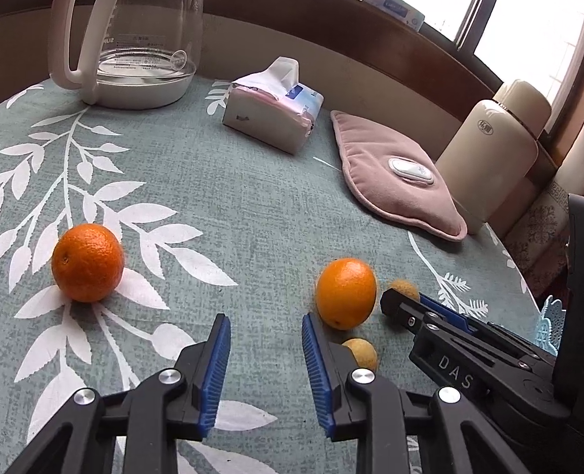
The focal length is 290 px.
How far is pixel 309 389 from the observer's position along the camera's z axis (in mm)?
138

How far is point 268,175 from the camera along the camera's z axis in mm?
247

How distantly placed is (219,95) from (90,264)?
0.320m

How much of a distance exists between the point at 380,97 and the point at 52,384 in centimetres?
61.0

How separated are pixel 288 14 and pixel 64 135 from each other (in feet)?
1.309

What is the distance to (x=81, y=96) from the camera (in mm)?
236

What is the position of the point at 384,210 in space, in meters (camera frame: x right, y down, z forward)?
(0.092, -0.027, 0.279)

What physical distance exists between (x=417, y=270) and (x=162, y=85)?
12.70 inches

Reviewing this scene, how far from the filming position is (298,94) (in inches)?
12.31

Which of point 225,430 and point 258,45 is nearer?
point 225,430

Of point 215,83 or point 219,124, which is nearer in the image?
point 219,124

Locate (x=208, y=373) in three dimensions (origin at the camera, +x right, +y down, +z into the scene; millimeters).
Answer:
(-23, 38, 72)

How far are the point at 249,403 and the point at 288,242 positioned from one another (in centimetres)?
11.5

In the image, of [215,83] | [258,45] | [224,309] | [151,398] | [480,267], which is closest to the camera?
[151,398]

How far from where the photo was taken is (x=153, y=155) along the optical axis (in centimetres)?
21.1

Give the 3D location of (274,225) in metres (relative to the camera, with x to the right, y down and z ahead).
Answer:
(-0.013, -0.008, 0.211)

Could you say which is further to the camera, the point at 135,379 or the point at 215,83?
the point at 215,83

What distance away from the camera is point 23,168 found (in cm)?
14.2

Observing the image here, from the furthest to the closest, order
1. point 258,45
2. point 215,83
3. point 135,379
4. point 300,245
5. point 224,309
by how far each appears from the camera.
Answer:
point 258,45 > point 215,83 > point 300,245 > point 224,309 > point 135,379

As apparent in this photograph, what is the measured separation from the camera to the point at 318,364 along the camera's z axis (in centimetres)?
8.5

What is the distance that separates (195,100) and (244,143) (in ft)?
0.378

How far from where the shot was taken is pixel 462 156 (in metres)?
0.349

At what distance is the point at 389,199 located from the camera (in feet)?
0.920
